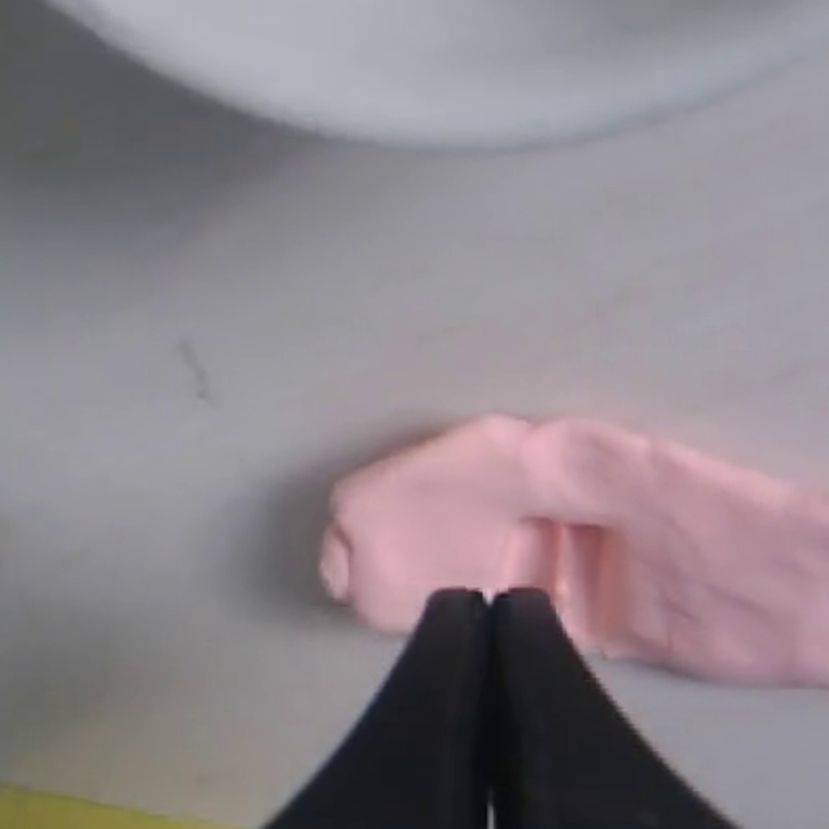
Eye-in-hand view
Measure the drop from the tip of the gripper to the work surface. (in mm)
48 mm.
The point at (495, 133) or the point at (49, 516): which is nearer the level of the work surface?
The point at (49, 516).
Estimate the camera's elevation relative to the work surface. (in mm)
152 mm.
